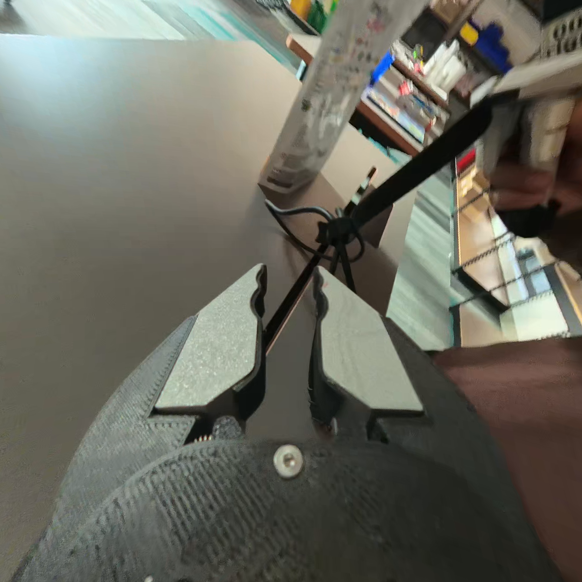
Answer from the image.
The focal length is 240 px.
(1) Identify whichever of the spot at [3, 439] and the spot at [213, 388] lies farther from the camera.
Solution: The spot at [3, 439].
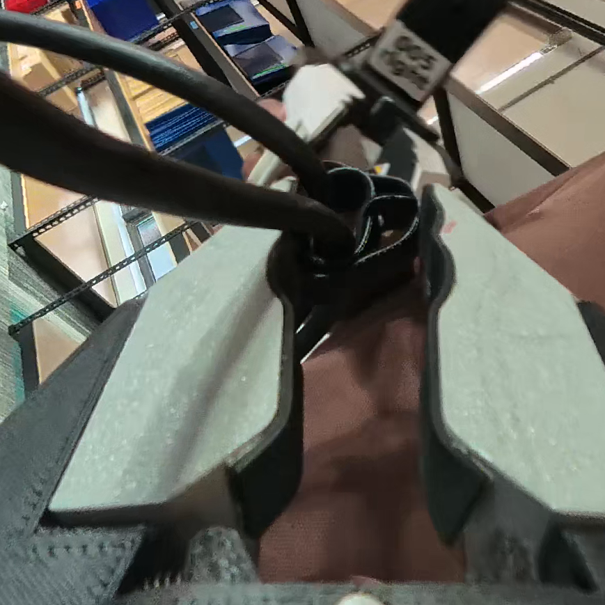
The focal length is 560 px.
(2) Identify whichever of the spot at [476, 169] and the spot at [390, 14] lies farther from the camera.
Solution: The spot at [390, 14].
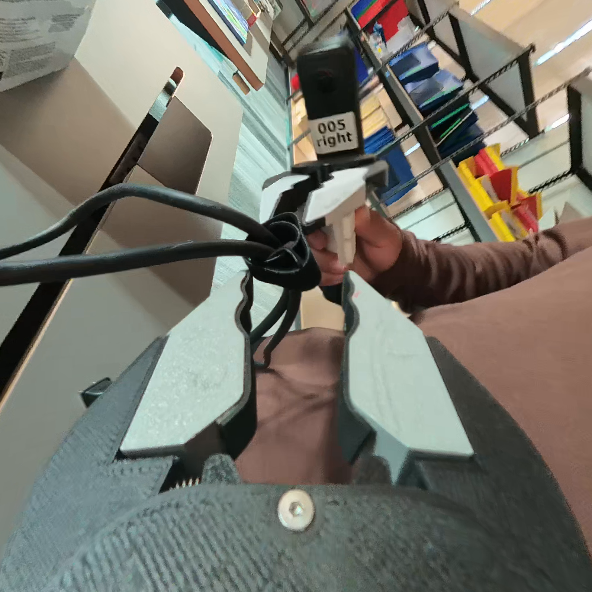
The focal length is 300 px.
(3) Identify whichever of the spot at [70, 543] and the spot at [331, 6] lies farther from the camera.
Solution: The spot at [331, 6].
